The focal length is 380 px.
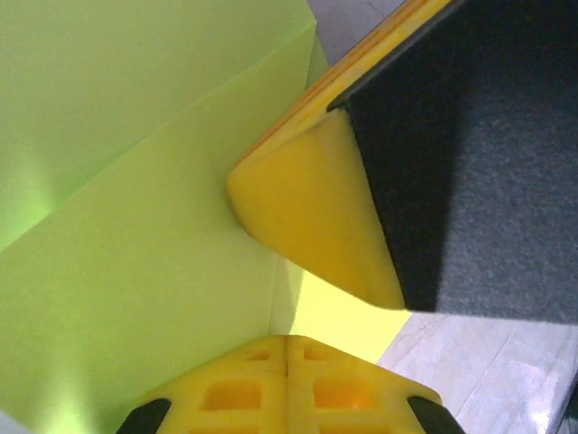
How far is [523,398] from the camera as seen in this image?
203 millimetres

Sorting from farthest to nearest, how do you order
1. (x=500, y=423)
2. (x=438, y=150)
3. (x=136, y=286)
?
(x=500, y=423) > (x=136, y=286) > (x=438, y=150)

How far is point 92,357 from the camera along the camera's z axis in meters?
0.06

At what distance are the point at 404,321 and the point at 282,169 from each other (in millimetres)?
91

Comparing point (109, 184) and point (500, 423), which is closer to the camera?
point (109, 184)

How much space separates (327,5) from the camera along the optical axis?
0.321ft

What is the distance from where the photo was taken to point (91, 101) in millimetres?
65

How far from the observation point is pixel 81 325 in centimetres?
6.2

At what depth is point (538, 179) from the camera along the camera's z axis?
4.7cm

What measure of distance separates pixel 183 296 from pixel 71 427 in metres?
0.03

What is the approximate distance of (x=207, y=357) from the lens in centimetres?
7.9

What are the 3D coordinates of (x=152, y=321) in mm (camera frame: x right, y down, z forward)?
(-25, 20, 70)

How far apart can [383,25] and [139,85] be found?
0.155ft

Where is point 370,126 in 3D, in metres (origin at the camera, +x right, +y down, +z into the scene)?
(0.010, -0.011, 0.048)

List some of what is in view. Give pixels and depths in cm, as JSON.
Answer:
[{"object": "sheet", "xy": [124, 223], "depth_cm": 6.7}]

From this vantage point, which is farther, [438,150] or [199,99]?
[199,99]

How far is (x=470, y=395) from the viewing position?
0.16m
